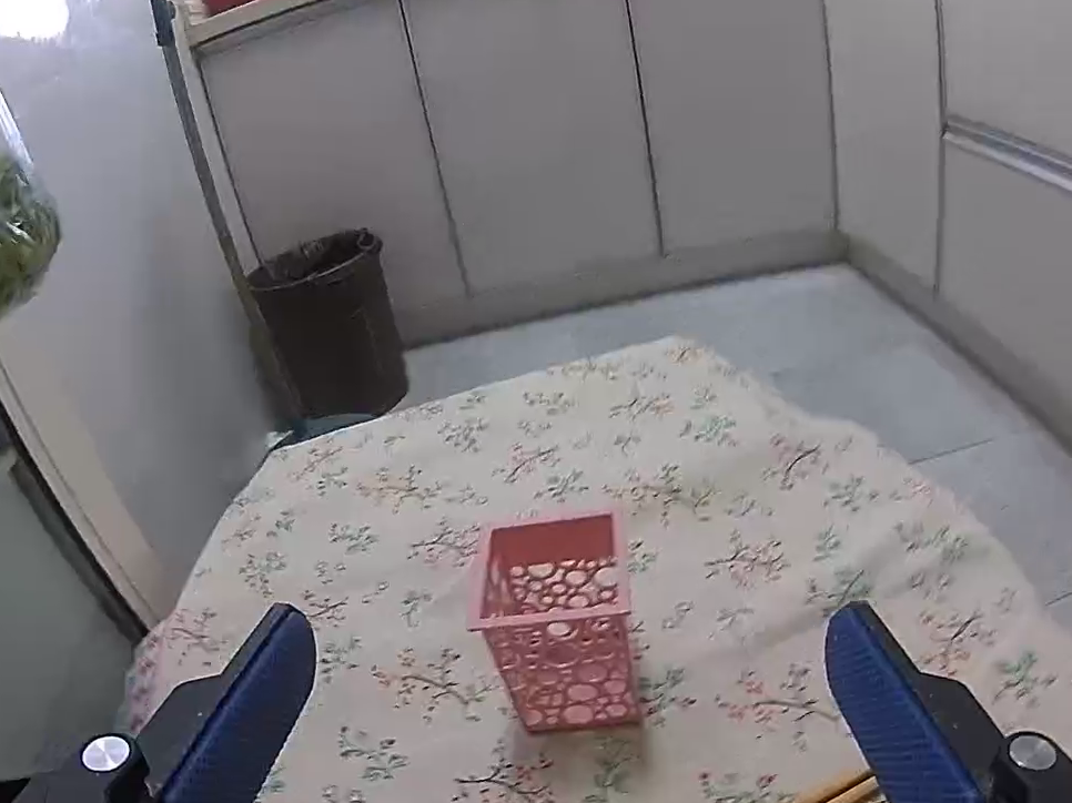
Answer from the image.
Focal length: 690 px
- How wide must the gripper open to fit around the upright pink holder? A rough figure will do.
- 7 cm.
- camera to the upright pink holder distance pls
A rough figure will do.
- 32 cm.
- Estimate depth: the floral tablecloth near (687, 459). A rough figure will do.
- 55 cm.
